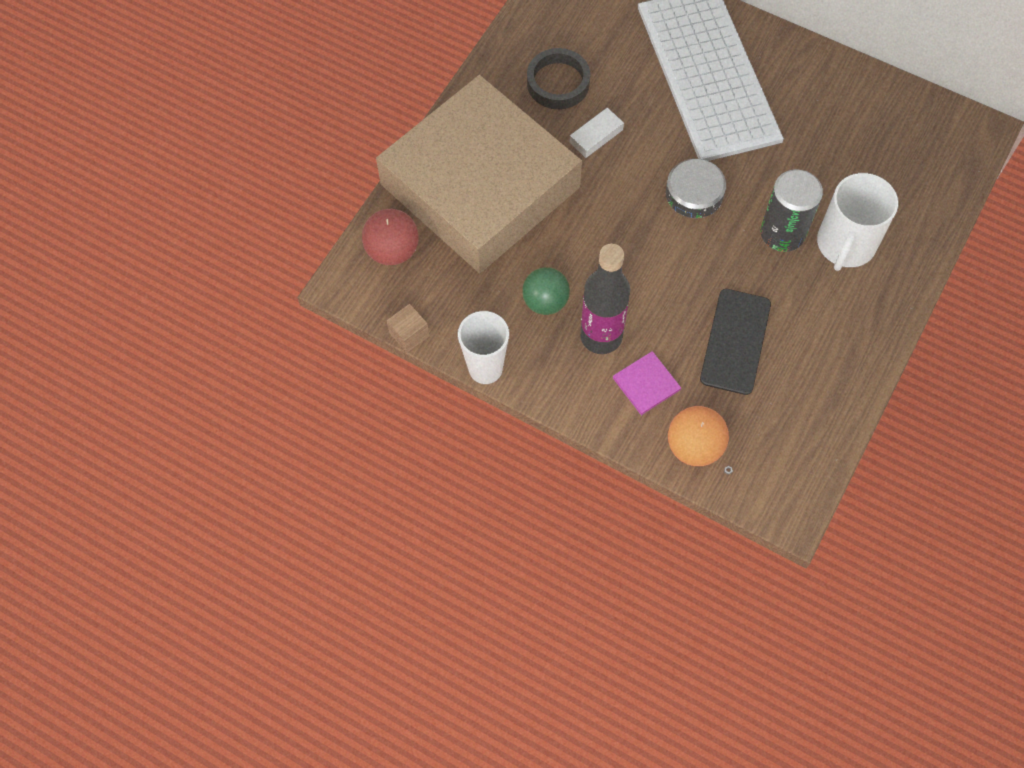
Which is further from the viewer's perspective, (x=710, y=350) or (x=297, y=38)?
(x=297, y=38)

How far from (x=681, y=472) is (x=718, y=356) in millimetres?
178

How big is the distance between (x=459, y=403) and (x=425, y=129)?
91.7cm

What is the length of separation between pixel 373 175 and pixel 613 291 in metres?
1.381

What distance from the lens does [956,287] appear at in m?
2.782

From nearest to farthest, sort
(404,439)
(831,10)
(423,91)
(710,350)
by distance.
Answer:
(710,350), (831,10), (404,439), (423,91)

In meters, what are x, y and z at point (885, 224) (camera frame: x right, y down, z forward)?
(0.509, -0.217, 1.752)

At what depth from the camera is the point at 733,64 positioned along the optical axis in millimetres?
1975

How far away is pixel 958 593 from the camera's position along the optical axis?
2.513 meters

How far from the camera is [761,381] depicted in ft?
5.834

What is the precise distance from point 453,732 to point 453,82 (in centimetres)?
120.0

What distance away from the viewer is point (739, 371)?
1.775m

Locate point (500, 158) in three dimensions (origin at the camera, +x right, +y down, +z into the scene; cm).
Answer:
(-1.6, -32.3, 184.1)

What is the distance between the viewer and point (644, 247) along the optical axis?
1864 millimetres

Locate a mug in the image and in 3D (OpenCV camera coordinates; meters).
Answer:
(861,208), at (0.504, -0.253, 1.853)

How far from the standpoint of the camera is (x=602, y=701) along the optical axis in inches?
95.91

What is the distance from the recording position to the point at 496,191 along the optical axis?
1.819 meters

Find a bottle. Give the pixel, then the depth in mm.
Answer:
(605, 303), 1662 mm

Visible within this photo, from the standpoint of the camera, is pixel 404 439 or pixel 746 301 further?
pixel 404 439
